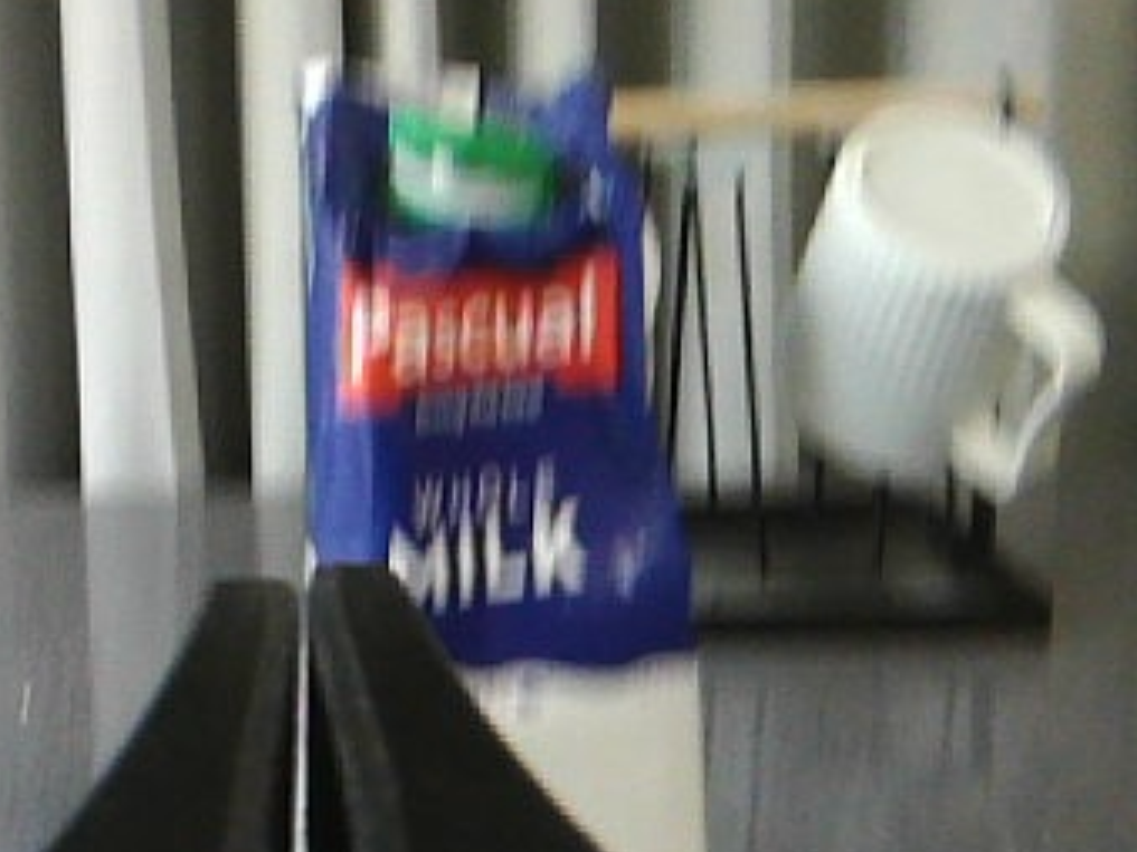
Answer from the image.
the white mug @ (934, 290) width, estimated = 9.7 cm
